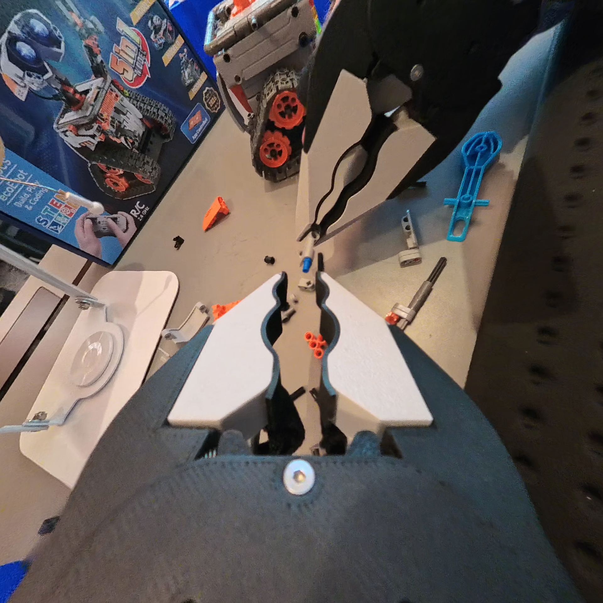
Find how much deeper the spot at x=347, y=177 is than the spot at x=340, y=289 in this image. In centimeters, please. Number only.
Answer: 8.2
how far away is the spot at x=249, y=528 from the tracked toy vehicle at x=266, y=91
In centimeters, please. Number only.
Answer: 29.0
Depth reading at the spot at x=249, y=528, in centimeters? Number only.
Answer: 4.3
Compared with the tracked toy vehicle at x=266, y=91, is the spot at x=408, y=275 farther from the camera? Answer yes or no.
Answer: no
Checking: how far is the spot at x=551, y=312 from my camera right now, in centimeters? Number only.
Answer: 13.4
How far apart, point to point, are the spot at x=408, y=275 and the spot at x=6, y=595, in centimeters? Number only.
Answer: 40.2
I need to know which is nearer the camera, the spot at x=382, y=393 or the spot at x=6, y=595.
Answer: spot at x=382, y=393
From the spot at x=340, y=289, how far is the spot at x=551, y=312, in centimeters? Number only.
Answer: 11.6
